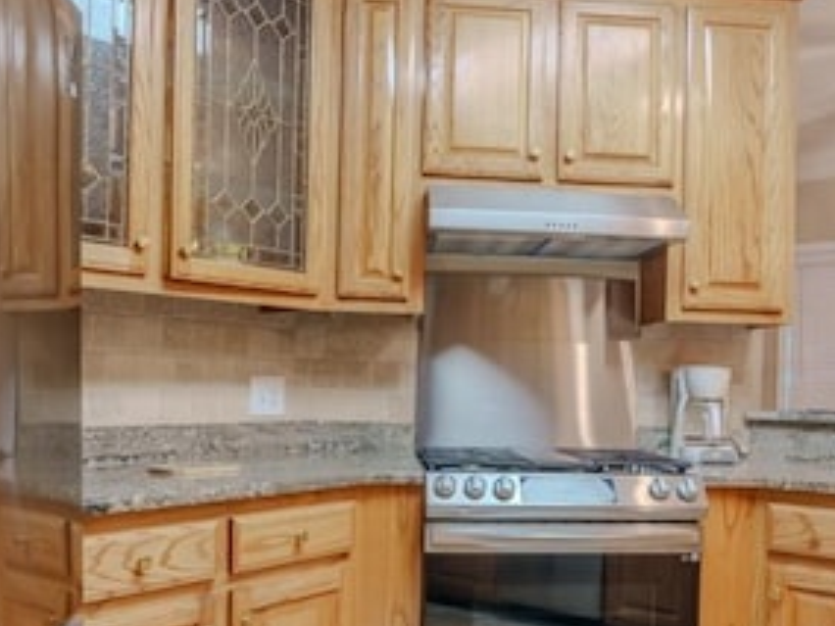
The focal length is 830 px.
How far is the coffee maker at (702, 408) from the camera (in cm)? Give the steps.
Endpoints: (706, 365), (706, 464)
Actual size ≈ 31.2 cm
Size in pixels = 464 - 365 = 99 px
Depth = focal length · actual size / size in pixels = 830 · 31.2 / 99 = 261.6 cm
